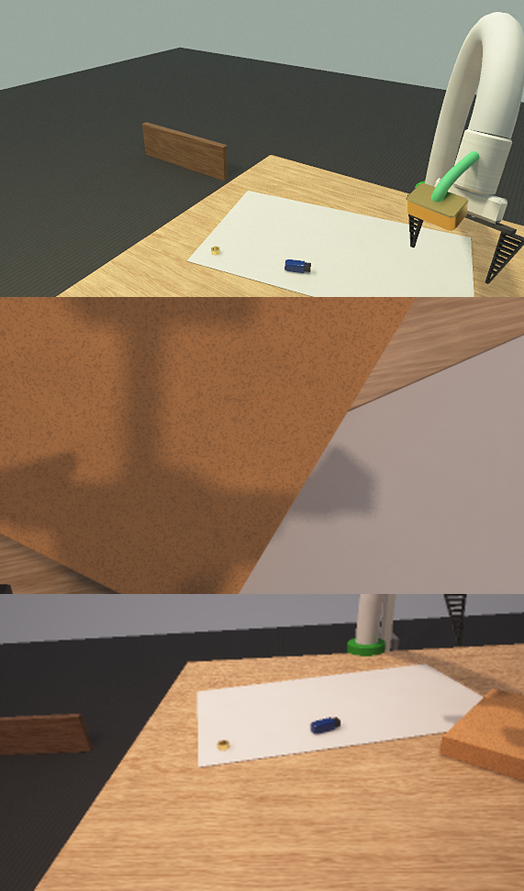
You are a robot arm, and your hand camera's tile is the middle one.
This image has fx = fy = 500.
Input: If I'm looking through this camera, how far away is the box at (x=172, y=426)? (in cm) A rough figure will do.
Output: approx. 20 cm
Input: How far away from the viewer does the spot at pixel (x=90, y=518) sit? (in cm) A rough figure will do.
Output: approx. 21 cm
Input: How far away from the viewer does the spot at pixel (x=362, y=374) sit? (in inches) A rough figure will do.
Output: approx. 8 in
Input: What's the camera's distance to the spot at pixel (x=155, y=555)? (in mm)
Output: approx. 214 mm
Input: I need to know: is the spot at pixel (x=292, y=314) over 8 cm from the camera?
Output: yes
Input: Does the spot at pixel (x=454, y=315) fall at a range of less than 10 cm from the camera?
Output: no
